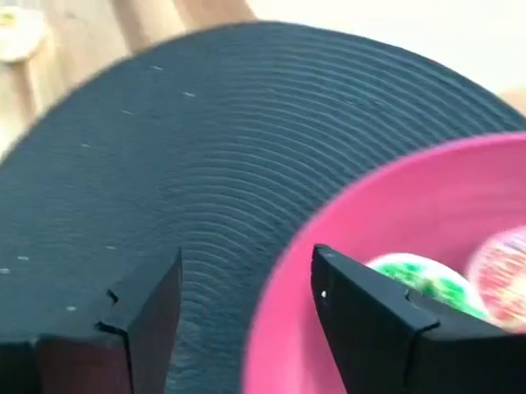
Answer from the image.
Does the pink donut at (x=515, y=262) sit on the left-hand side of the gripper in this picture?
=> no
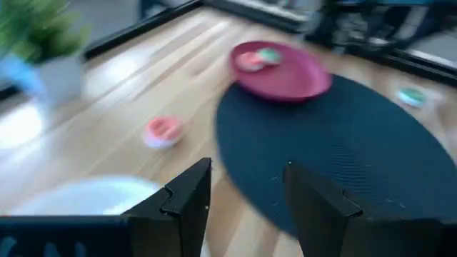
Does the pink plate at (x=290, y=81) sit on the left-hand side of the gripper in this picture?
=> no
